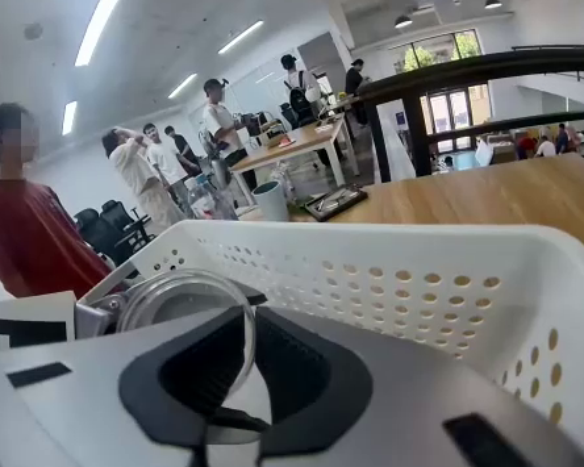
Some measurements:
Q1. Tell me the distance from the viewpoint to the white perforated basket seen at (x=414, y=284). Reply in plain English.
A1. The white perforated basket seen at (x=414, y=284) lies at roughly 4.6 in from the camera.

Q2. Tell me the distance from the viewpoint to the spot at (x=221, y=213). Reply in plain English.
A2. The spot at (x=221, y=213) lies at roughly 19.4 in from the camera.

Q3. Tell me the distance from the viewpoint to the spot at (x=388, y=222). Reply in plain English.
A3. The spot at (x=388, y=222) lies at roughly 16.8 in from the camera.

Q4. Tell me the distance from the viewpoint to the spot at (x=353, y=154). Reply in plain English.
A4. The spot at (x=353, y=154) lies at roughly 83.8 in from the camera.

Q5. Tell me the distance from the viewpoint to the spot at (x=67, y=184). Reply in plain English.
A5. The spot at (x=67, y=184) lies at roughly 103.1 in from the camera.

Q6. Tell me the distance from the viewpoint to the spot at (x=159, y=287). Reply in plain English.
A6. The spot at (x=159, y=287) lies at roughly 5.1 in from the camera.

